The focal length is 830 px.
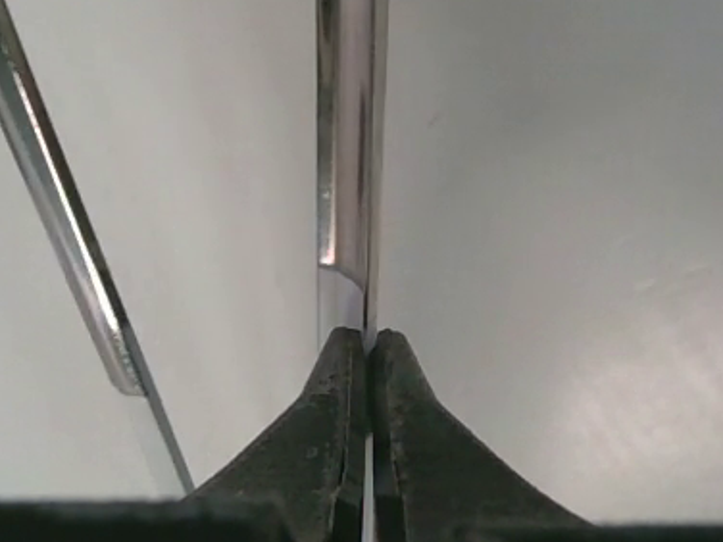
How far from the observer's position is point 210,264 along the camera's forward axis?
249 mm

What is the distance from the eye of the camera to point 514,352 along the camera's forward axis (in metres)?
0.20

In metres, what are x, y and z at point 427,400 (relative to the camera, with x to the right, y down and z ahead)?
(0.009, 0.017, 0.108)

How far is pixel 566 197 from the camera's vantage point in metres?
0.18

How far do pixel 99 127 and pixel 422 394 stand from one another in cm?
17.8

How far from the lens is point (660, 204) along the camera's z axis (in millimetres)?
168

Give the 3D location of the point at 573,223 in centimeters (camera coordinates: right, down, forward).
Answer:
(4.6, -1.0, 17.9)

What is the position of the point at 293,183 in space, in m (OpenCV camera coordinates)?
(-0.018, -0.023, 0.219)

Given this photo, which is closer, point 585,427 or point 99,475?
point 585,427

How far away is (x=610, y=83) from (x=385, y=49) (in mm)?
52

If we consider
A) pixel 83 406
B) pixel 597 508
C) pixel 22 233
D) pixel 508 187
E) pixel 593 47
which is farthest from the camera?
pixel 83 406

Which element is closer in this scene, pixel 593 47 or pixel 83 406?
pixel 593 47

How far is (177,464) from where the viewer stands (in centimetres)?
29.9

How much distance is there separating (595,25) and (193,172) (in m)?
0.12

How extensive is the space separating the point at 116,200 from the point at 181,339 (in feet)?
0.16

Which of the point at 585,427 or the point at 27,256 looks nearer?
the point at 585,427

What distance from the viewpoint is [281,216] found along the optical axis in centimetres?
22.6

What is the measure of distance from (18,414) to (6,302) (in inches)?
2.21

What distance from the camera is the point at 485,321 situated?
7.97 inches

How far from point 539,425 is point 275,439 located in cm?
12.5

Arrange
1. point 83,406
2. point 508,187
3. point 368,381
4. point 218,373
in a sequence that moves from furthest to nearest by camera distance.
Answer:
point 83,406 > point 218,373 > point 508,187 > point 368,381

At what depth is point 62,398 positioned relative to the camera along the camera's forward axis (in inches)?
12.78

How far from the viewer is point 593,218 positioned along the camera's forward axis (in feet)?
0.58
